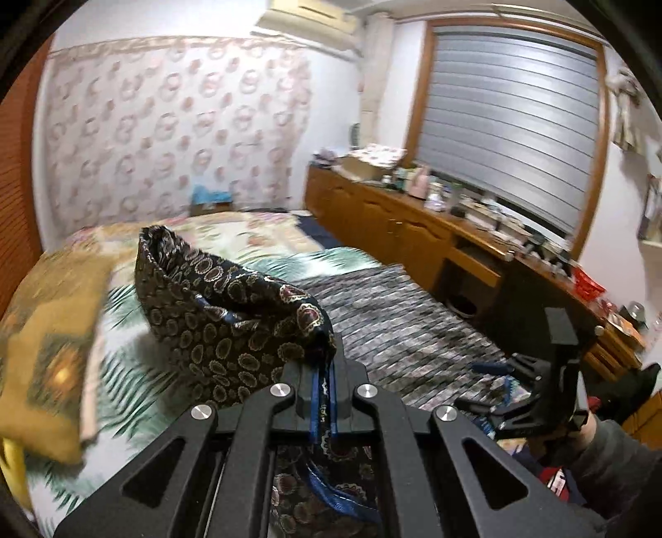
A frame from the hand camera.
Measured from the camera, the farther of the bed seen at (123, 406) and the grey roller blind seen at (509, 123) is the grey roller blind.
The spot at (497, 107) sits 44.0 in from the camera.
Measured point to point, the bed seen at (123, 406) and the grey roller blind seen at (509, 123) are 79.7 in apart.
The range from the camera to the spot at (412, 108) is 62.6 in.
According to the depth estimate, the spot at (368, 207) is 66.9 in from the camera.
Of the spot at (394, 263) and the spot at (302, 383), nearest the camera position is the spot at (302, 383).
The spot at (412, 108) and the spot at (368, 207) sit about 36.4 in from each other.
